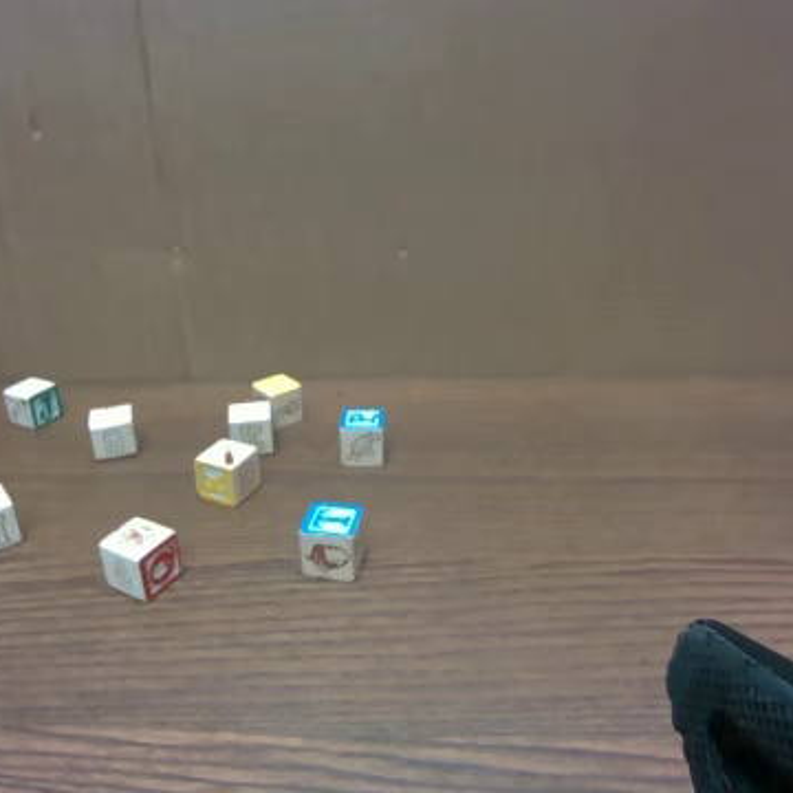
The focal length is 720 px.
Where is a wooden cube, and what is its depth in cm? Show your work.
Location: (139, 551)
Edge pixels: (110, 584), (172, 531)
Size in the image = sqrt((172 - 110)**2 + (584 - 531)**2) = 82 px
True size ~ 4.5 cm
Depth = focal length * true size / size in the image = 720 * 4.5 / 82 = 39.5 cm
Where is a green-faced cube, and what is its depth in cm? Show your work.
Location: (31, 397)
Edge pixels: (8, 416), (59, 390)
Size in the image = sqrt((59 - 8)**2 + (416 - 390)**2) = 57 px
True size ~ 4.5 cm
Depth = focal length * true size / size in the image = 720 * 4.5 / 57 = 56.8 cm
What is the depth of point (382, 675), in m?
0.33
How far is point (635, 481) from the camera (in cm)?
46.6
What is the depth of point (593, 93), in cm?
53.0
